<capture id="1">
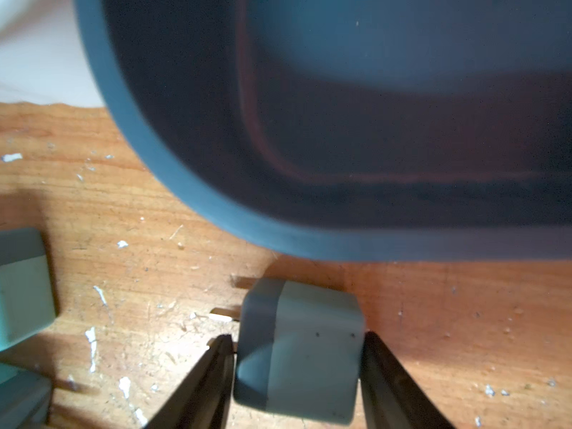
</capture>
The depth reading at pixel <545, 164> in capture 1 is 0.10 meters.
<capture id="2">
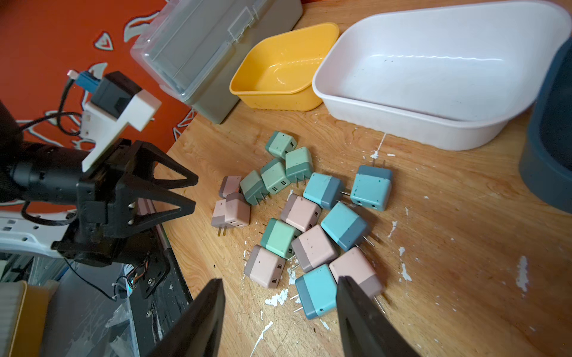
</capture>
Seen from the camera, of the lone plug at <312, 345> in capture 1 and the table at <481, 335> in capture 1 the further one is the table.
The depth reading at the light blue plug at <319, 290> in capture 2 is 0.21 meters.
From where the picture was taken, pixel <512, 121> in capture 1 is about 0.10 meters away.
